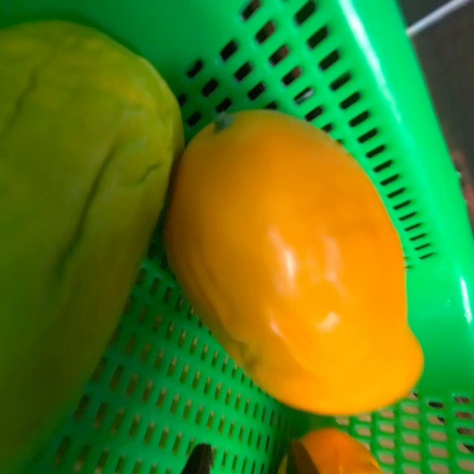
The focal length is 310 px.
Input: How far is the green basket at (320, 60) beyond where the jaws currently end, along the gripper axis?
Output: About 5.5 cm.
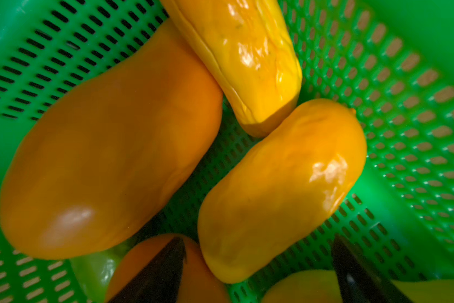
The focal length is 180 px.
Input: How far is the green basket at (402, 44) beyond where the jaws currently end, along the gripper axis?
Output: About 1.6 cm.
